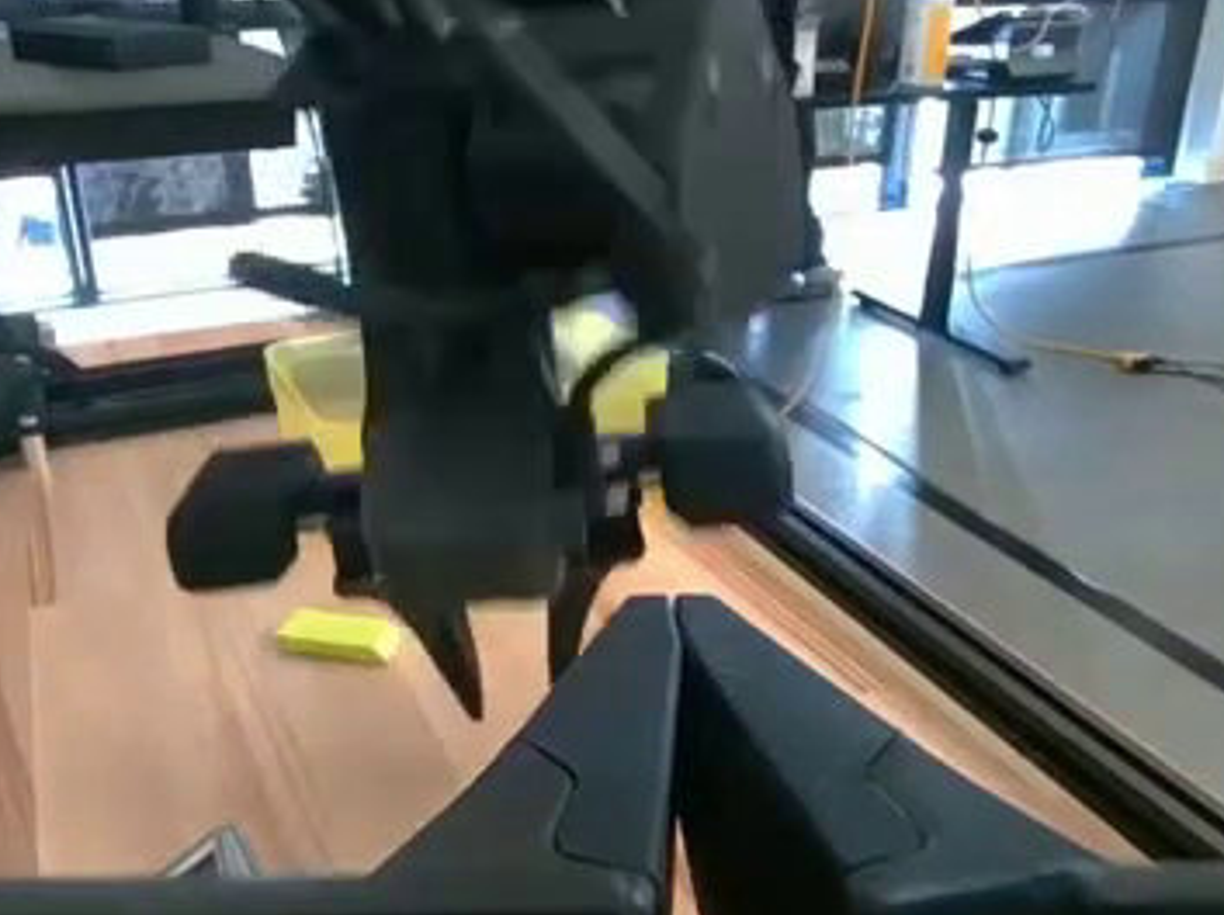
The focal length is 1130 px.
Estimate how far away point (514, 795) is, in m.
0.067
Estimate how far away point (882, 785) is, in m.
0.068
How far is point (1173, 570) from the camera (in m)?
2.164
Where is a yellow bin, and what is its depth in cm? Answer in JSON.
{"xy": [313, 362], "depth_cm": 60.0}
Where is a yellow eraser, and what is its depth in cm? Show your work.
Pixel: (320, 635)
Edges: (279, 629), (399, 644)
Size in the image = sqrt((399 - 279)^2 + (644 - 629)^2) = 121 px
Actual size ≈ 5.1 cm
Depth = focal length * actual size / size in the image = 1130 * 5.1 / 121 = 47.6 cm
